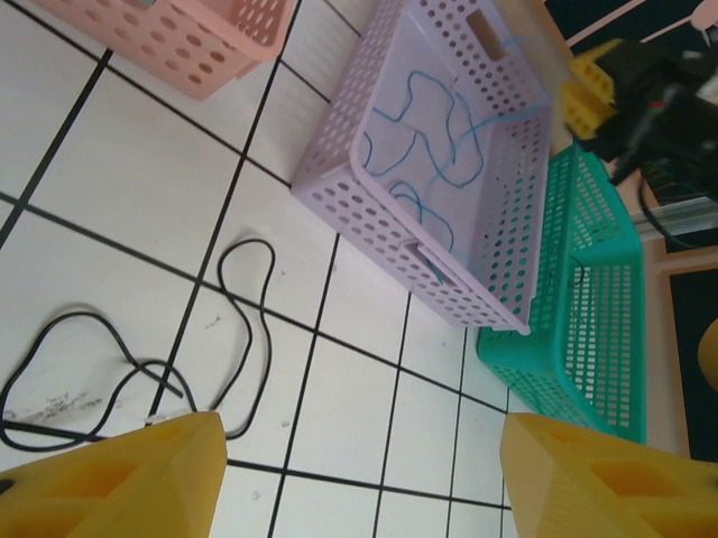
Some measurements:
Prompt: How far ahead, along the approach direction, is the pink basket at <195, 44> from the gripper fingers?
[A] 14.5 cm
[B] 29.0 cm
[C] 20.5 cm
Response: C

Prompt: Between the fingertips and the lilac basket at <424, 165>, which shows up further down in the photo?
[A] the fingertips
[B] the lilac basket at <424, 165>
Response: A

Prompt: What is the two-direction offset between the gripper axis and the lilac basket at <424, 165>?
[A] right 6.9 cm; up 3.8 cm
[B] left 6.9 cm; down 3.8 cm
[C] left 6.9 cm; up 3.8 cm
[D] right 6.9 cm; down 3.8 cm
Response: D

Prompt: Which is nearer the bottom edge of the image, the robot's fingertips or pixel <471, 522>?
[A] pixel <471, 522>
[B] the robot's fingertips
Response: A

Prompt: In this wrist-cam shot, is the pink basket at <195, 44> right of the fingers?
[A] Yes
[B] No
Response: B

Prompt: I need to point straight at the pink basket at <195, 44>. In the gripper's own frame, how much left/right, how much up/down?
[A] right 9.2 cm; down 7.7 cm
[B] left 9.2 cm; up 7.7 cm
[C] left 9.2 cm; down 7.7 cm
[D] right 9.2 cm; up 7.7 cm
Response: B

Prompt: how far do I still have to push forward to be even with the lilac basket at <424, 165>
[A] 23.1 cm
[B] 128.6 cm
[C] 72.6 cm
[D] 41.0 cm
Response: D

